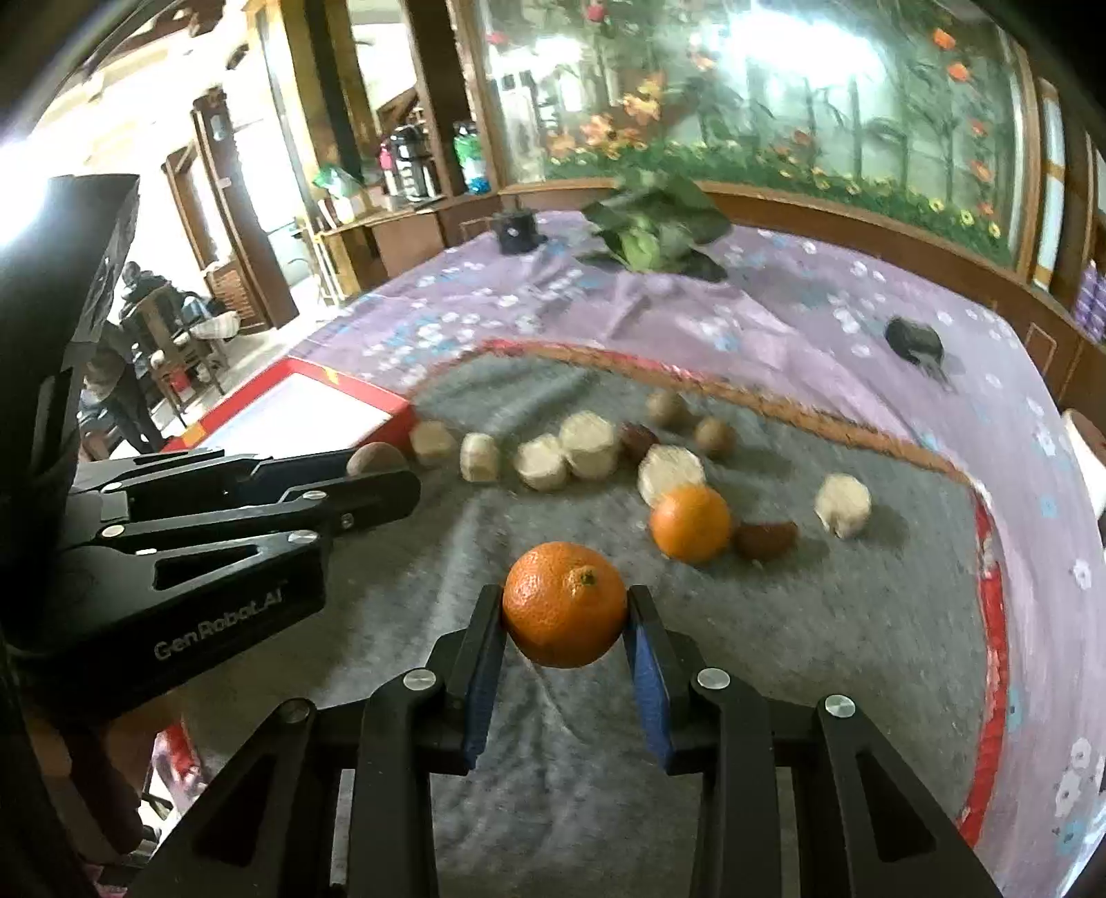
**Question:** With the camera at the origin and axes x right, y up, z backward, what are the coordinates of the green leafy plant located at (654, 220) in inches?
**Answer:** (3.8, 10.6, -13.9)

